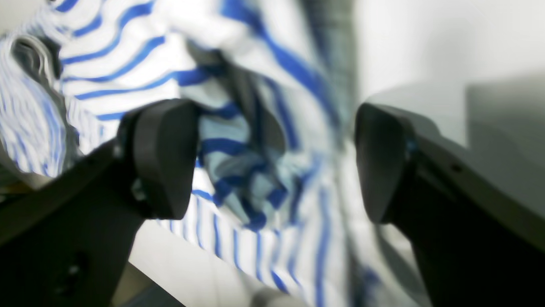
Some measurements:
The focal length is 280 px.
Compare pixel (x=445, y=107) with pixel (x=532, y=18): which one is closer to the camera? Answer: Pixel (x=532, y=18).
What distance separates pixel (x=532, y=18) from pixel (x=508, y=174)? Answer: About 5.1 centimetres.
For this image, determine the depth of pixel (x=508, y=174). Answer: About 9.7 centimetres.
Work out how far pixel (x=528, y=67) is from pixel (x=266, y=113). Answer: About 9.4 centimetres.
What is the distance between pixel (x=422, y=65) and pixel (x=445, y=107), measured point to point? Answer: About 1.8 centimetres.
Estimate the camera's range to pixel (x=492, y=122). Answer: About 9.5 centimetres.
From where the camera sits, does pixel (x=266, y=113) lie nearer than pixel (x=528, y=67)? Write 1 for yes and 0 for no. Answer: 0
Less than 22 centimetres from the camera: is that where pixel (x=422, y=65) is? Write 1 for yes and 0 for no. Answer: 1
